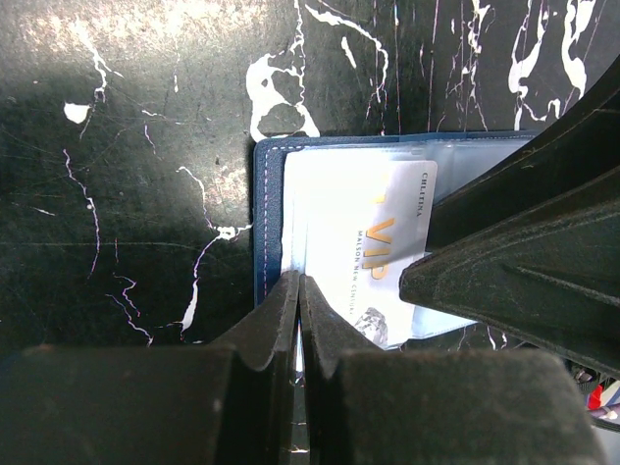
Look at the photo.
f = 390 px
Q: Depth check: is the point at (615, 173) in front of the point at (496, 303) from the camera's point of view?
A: yes
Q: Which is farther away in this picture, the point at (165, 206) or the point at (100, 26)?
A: the point at (165, 206)
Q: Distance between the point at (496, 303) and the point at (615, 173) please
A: around 0.051 m
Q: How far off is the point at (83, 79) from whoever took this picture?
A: around 0.103 m
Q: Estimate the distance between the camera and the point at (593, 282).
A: around 0.115 m
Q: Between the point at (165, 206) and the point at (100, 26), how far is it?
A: around 0.052 m
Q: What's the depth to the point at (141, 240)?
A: around 0.122 m
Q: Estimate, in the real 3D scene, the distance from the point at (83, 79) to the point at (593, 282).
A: around 0.157 m
